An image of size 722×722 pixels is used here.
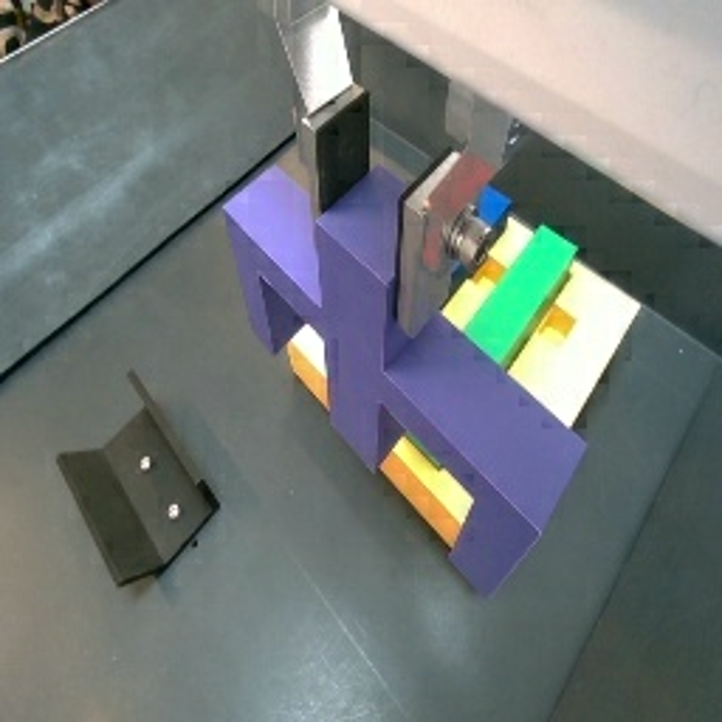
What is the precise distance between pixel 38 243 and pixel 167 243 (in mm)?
136

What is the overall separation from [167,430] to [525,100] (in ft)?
1.22

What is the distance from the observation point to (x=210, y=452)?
421 millimetres

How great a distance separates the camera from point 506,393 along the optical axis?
15.4cm

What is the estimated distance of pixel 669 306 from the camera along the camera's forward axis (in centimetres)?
43.6

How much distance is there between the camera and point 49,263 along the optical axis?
1.618 feet

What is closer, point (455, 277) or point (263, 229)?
point (263, 229)

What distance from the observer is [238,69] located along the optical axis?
0.59 metres

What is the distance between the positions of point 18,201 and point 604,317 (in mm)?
607

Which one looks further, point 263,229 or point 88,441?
point 88,441

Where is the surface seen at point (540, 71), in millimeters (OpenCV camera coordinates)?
(27, -32, 64)

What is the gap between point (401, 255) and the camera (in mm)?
126

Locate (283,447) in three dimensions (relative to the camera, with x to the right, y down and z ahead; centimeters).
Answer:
(-6.6, 6.2, 41.8)

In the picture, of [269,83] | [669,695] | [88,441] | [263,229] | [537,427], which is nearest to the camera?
[537,427]

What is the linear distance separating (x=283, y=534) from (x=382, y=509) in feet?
0.29

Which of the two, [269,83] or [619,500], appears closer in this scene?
[619,500]

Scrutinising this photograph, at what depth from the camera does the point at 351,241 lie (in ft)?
0.46

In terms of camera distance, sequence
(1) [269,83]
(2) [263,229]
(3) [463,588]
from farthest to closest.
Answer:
(1) [269,83]
(3) [463,588]
(2) [263,229]

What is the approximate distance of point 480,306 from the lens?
1.202 feet

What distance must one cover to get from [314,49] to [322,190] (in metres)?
0.03

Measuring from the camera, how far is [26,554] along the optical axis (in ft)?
1.28

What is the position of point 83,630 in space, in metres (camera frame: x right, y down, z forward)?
(-0.223, 0.167, 0.360)

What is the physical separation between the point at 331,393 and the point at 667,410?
1.183 ft
